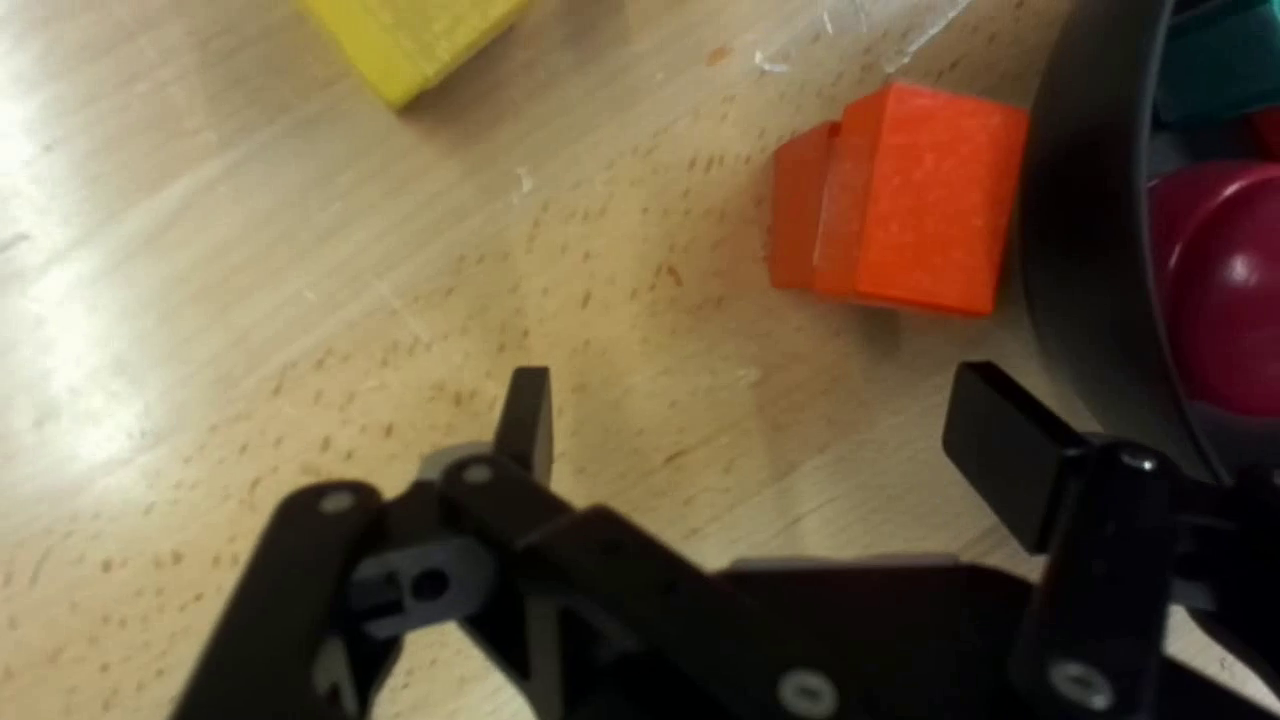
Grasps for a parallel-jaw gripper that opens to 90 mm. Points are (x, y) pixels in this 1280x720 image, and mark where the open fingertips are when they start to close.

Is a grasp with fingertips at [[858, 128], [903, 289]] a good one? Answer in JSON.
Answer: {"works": false, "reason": "too_narrow"}

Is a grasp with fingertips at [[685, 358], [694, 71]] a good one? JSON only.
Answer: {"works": false, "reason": "misses"}

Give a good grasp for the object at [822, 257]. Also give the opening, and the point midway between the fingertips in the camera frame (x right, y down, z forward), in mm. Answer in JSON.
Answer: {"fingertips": [[848, 380], [877, 46]], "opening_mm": 71, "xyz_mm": [48, -32, 158]}

